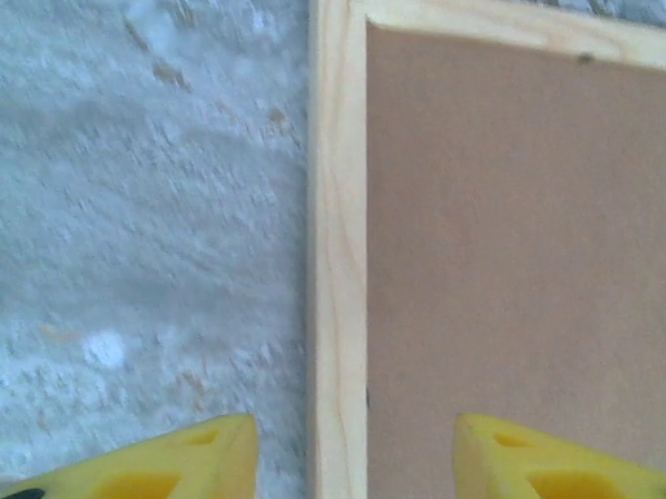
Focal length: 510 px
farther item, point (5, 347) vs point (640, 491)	Point (5, 347)
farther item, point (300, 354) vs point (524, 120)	Point (524, 120)
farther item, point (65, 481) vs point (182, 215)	Point (182, 215)
